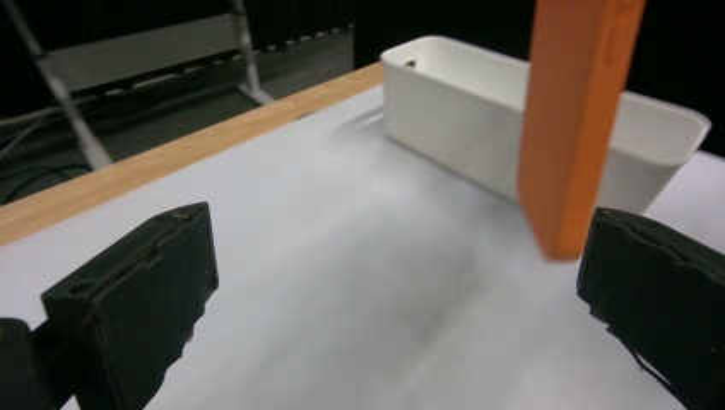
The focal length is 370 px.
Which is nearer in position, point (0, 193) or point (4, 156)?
point (0, 193)

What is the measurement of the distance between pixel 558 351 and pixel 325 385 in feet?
0.513

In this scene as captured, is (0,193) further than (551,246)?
Yes

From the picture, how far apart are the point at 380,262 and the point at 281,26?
2.409 metres

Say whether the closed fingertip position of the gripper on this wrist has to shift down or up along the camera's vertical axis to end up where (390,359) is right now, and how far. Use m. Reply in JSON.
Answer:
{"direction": "down", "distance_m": 0.094}

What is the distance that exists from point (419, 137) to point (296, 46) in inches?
91.96

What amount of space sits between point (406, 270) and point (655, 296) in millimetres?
231

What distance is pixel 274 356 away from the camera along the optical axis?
24.4 centimetres

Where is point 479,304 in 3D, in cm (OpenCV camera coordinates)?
(8.6, 7.4, 27.4)

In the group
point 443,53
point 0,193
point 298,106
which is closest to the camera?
point 443,53

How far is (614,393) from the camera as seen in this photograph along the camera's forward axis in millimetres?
229

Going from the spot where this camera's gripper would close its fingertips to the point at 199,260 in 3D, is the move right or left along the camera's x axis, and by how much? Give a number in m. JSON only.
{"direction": "left", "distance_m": 0.045}

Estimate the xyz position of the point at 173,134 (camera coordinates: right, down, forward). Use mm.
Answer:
(-848, -321, 1659)

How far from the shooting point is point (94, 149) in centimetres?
147.8

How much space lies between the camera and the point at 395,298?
278mm

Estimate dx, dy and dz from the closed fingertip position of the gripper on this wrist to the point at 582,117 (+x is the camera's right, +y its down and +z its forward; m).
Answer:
(0.070, -0.039, 0.019)

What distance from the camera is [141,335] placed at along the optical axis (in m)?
0.064

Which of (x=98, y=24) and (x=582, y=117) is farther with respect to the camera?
(x=98, y=24)

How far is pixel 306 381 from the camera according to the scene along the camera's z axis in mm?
232

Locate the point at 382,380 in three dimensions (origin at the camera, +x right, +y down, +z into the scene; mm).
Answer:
(12, 110, 233)

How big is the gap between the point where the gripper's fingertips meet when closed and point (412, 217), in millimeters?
231

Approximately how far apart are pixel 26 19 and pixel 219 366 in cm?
161.5

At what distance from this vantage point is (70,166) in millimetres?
1452

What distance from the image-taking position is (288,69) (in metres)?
2.202

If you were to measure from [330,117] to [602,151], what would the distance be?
1.245ft

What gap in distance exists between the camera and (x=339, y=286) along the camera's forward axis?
286 mm

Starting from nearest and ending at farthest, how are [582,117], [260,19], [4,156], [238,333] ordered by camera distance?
[582,117] < [238,333] < [4,156] < [260,19]
